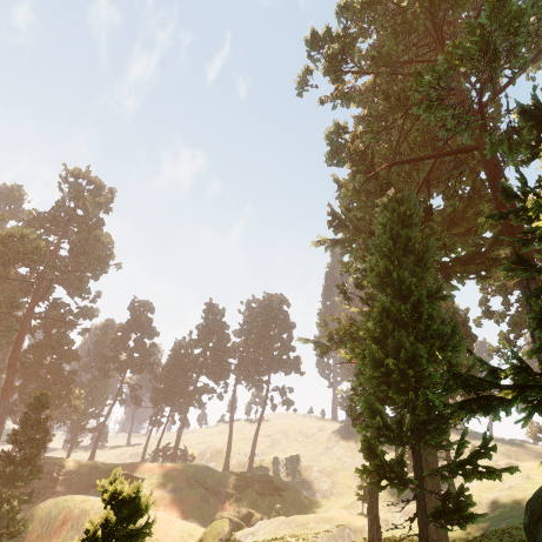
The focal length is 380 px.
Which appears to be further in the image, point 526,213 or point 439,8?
point 439,8

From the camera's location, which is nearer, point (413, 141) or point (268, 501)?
point (413, 141)

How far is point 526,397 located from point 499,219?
6601 millimetres

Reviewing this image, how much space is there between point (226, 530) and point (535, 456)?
241 feet

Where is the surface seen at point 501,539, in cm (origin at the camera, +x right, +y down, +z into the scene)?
(1772, 2060, 2560)

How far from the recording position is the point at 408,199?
25.9 meters

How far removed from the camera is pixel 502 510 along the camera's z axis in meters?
33.0

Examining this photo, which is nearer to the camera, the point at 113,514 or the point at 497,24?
the point at 113,514

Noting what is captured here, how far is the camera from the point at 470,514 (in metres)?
17.4

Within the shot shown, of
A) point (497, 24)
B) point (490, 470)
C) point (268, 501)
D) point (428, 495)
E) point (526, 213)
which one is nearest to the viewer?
point (526, 213)

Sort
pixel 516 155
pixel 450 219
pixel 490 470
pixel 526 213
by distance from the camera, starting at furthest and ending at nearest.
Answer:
pixel 450 219 > pixel 516 155 > pixel 490 470 > pixel 526 213

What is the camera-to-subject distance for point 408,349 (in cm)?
1802

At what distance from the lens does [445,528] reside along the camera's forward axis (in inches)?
645

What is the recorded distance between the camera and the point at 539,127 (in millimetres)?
13838

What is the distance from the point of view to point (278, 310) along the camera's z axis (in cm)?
7734

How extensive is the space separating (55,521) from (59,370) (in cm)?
2600

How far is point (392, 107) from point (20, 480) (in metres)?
48.3

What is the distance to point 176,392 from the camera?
2780 inches

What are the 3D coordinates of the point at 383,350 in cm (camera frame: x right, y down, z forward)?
(628, 448, 1998)

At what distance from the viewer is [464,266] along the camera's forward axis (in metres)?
33.4

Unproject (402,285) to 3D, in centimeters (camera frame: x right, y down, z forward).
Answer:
(756, 90, 2097)

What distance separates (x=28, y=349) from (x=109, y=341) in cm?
1417

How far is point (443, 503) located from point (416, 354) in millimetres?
8244
